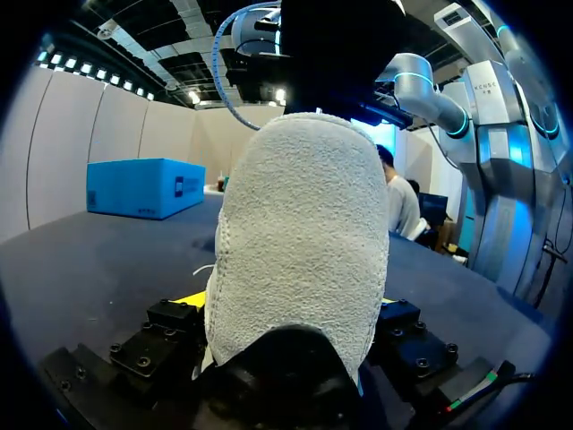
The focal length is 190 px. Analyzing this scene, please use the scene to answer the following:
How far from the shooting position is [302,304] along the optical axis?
2.04 inches

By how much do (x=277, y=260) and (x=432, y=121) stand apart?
25.95 inches

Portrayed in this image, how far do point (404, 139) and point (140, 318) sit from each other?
2931 mm

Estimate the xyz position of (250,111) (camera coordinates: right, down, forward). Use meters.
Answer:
(-0.465, -1.453, 2.226)

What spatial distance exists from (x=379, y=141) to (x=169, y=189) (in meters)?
1.912

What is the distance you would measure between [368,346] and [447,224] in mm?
2800

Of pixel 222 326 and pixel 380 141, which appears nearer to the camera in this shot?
pixel 222 326

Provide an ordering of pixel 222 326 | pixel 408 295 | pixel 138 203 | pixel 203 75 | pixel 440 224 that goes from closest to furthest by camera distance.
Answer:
pixel 222 326
pixel 408 295
pixel 138 203
pixel 440 224
pixel 203 75

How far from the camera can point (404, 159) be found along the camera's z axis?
7.054 ft

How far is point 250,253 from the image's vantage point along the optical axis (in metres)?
0.057

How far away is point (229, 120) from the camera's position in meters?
2.282

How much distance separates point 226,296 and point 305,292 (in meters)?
0.026

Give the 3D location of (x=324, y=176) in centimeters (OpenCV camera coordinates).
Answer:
(1.3, -1.4, 6.0)

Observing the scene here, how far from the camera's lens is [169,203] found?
406 mm

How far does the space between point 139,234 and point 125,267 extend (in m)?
0.133

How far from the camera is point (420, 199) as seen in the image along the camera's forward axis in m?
2.053

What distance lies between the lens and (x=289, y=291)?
0.053 metres

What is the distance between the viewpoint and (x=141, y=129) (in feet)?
5.571

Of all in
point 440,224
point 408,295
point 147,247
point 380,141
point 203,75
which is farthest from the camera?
point 203,75

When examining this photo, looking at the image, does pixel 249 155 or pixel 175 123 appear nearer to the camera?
pixel 249 155

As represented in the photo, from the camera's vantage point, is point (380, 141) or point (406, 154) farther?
point (406, 154)

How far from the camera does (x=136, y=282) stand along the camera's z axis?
0.139m

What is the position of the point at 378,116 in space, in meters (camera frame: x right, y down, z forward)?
(0.067, -0.074, 0.109)
